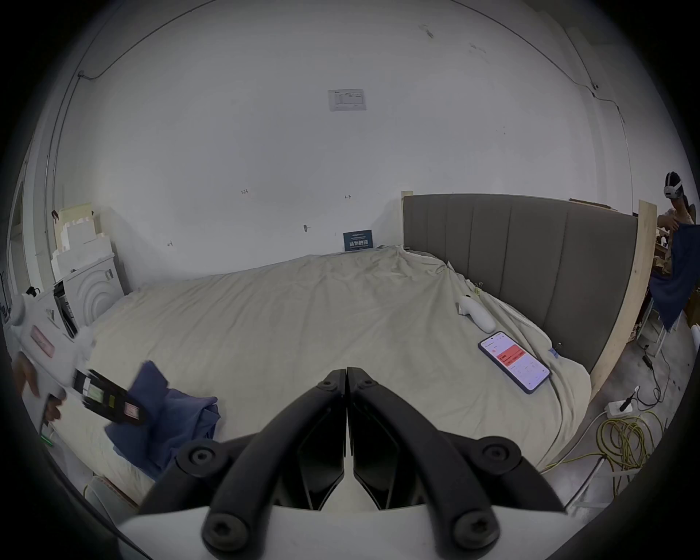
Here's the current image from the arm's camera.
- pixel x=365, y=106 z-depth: 96.7 centimeters
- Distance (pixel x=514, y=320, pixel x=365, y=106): 132.4 centimeters
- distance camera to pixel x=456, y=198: 61.5 centimeters
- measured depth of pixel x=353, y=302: 61.4 centimeters
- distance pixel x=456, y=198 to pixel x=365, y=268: 45.5 centimeters
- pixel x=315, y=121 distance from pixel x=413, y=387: 132.8 centimeters
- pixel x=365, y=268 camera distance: 86.4 centimeters
